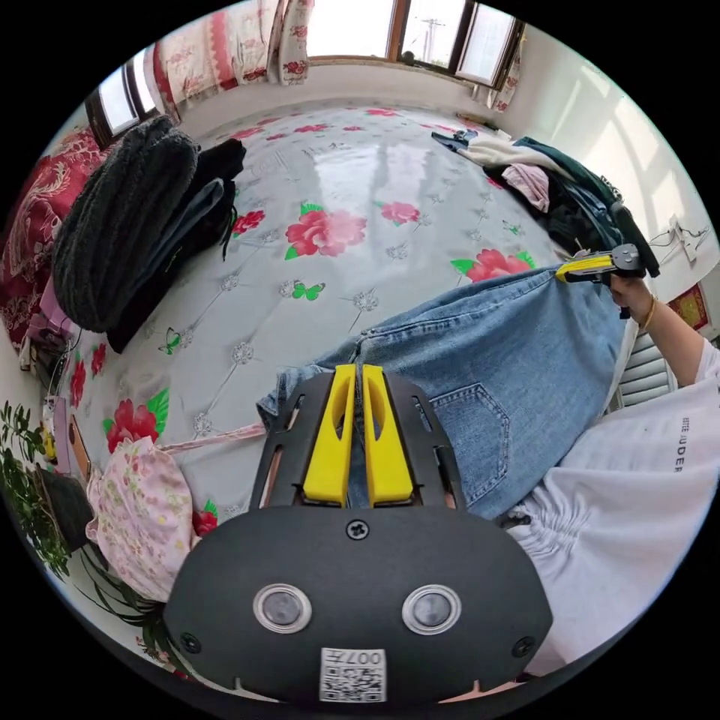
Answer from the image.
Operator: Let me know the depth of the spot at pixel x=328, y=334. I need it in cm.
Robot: 33.9 cm
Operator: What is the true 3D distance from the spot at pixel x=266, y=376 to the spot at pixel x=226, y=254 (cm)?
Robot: 31.1 cm
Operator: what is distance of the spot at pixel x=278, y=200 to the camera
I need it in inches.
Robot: 16.8 in
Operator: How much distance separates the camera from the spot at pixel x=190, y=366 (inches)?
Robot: 12.2 in
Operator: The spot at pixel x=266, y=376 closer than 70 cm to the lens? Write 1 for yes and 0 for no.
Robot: 1
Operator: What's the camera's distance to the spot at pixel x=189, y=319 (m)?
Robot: 0.332 m
